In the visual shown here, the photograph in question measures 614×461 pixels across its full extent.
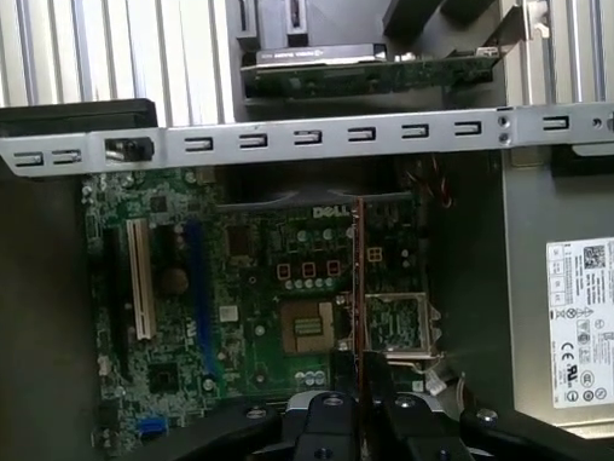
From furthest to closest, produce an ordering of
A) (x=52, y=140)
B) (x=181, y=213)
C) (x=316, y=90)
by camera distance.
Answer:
(x=181, y=213) → (x=316, y=90) → (x=52, y=140)

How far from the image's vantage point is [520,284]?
0.215 meters

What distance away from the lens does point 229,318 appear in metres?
0.359

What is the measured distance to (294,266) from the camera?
35.6 centimetres

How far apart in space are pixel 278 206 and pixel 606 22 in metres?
0.326

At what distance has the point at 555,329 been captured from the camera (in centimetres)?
21.6

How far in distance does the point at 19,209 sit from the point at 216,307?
144 millimetres

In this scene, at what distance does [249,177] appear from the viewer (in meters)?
0.215

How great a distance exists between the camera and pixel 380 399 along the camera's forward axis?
0.403 ft

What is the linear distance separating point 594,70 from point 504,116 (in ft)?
0.767

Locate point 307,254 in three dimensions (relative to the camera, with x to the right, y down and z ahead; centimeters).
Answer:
(0.1, 1.8, 35.5)

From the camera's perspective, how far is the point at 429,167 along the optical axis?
0.290 m

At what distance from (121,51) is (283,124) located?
0.227 m

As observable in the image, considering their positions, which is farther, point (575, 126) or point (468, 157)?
point (468, 157)

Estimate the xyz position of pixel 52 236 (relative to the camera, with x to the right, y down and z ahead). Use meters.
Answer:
(-0.167, 0.004, 0.319)

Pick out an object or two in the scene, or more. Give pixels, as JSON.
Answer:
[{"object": "ram", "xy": [358, 274]}]

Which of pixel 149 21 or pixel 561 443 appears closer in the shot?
pixel 561 443

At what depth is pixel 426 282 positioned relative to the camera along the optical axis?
1.163 feet
